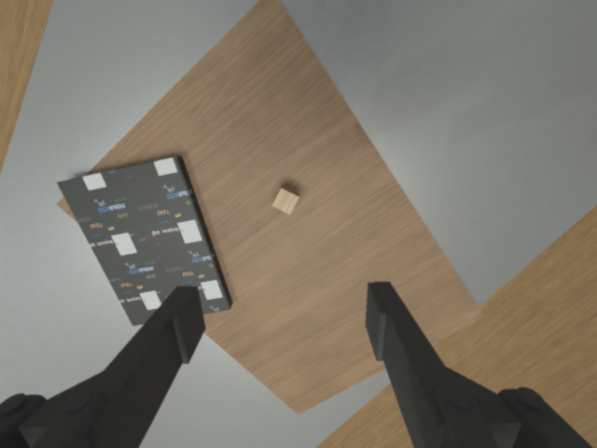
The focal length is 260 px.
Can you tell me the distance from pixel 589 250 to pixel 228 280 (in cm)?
133.5

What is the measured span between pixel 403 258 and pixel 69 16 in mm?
376

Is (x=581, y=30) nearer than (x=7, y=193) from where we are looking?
Yes

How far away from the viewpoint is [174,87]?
0.230m

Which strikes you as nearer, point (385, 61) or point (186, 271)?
point (385, 61)

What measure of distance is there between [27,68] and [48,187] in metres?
0.837

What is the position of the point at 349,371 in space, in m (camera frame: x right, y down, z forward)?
(0.068, 0.197, 0.350)

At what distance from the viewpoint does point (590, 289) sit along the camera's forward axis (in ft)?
3.372

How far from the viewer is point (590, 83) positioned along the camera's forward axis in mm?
231

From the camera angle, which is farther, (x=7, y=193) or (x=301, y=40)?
(x=7, y=193)

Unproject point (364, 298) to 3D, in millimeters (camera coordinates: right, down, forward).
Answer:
(78, 88, 309)

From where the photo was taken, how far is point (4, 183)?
0.262m

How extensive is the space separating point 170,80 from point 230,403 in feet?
1.348

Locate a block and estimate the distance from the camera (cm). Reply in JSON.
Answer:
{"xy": [285, 199], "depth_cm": 24.9}

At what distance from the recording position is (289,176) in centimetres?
25.8

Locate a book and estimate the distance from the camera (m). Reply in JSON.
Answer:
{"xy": [148, 235], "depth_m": 0.266}

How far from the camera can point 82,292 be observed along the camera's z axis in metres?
0.308

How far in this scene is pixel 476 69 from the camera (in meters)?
0.227

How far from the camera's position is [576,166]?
0.842ft
